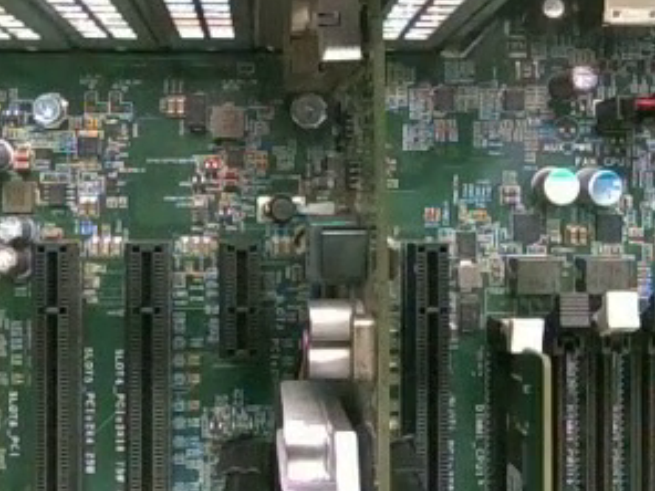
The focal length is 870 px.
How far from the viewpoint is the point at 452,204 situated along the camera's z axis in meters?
0.199

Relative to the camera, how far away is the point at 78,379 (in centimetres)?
19.3

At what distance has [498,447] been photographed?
0.197 meters

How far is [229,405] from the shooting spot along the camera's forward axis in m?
0.197

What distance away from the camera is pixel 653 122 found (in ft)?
0.615

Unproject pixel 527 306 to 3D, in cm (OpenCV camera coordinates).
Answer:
(4.5, 1.3, 20.1)

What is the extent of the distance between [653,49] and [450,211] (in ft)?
0.195

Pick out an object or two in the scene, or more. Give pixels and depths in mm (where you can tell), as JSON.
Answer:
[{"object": "green motherboard", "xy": [120, 151], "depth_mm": 193}, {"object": "gpu", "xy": [319, 472]}]

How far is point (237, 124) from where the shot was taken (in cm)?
19.3

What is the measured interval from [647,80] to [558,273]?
0.049 meters

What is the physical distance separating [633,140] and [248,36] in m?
0.091

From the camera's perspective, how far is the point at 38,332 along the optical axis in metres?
0.190

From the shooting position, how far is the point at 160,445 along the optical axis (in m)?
0.195

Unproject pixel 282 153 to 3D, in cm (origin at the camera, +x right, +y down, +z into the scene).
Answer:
(-1.0, -2.1, 19.6)

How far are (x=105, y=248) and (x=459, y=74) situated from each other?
0.089 meters
